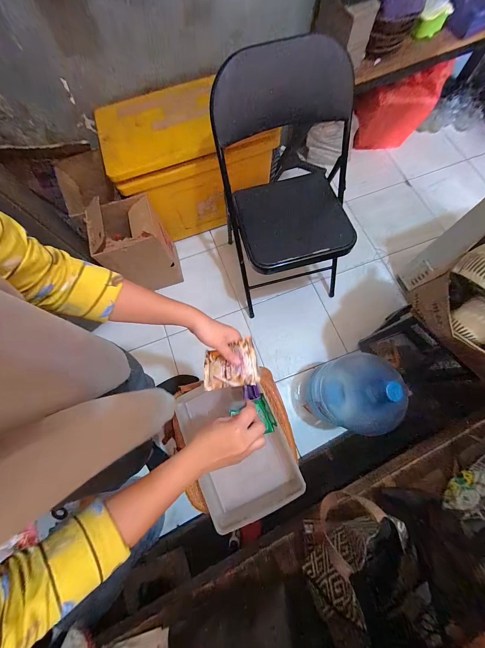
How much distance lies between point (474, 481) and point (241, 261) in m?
0.935

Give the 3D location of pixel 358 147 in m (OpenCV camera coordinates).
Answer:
(0.661, -1.005, 1.379)

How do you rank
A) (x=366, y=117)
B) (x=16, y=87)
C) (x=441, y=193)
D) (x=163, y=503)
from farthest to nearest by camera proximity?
(x=441, y=193), (x=366, y=117), (x=16, y=87), (x=163, y=503)

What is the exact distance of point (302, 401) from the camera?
3.684ft

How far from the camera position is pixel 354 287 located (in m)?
1.244

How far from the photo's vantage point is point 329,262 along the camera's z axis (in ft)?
3.564

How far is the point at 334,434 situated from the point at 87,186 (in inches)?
64.10

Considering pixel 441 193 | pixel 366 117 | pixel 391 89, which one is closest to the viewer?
pixel 391 89

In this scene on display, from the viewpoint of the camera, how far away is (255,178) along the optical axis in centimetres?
115.2

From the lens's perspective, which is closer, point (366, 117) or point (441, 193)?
point (366, 117)

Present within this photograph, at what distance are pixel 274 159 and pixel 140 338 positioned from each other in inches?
50.00

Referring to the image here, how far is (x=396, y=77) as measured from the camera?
41.17 inches

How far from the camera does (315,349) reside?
1.195 meters

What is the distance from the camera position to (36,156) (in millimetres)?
1036

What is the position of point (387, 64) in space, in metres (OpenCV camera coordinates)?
(0.607, -1.083, 1.011)

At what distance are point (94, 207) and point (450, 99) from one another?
1928mm

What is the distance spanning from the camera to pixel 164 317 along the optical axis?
1.325ft

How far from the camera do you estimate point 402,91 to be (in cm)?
109.6

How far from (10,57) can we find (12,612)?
1456 millimetres

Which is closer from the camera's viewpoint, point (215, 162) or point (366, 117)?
point (215, 162)

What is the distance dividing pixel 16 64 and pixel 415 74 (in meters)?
1.562

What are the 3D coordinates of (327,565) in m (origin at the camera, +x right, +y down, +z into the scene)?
(0.170, 0.483, 0.484)

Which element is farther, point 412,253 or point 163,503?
point 412,253
